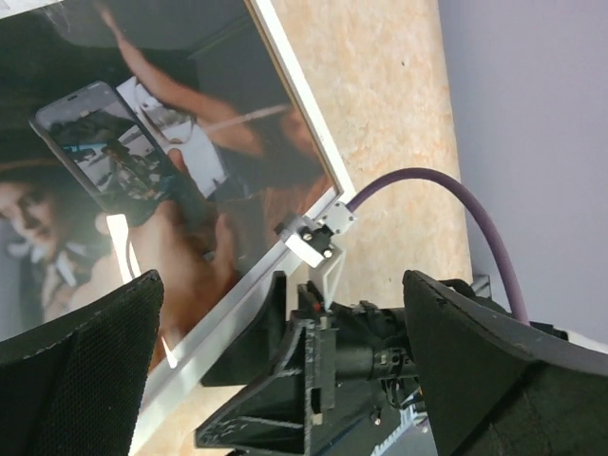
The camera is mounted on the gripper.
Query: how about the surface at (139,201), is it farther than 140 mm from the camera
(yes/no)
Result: Yes
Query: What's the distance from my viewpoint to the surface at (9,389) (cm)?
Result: 6.1
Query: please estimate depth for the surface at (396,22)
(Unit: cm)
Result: 64.9
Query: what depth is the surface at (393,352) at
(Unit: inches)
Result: 12.5
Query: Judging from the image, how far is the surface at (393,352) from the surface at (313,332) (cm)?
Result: 8.4
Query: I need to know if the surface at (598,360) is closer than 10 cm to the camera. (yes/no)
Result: Yes
